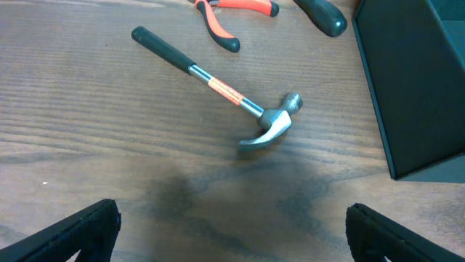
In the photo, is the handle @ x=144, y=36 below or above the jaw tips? above
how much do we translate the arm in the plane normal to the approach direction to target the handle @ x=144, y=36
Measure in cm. left 9.0 and up 5.4
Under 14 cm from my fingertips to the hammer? yep
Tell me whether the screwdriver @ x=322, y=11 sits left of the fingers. nope
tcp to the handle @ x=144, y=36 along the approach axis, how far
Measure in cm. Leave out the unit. 18.1
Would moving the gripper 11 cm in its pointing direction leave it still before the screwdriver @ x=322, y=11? yep
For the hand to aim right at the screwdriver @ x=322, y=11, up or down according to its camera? up
